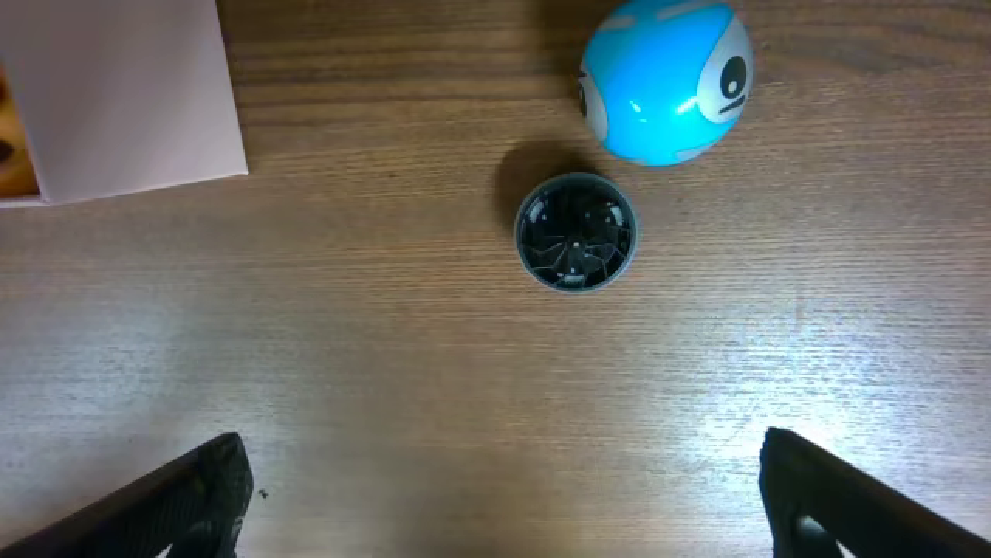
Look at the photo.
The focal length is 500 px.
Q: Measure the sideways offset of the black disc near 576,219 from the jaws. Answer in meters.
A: right 0.035 meters
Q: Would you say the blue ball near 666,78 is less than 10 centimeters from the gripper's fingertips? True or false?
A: false
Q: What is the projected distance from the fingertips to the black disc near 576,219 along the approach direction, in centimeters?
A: 12.9 centimeters
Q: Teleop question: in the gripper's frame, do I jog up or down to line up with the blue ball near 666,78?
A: up
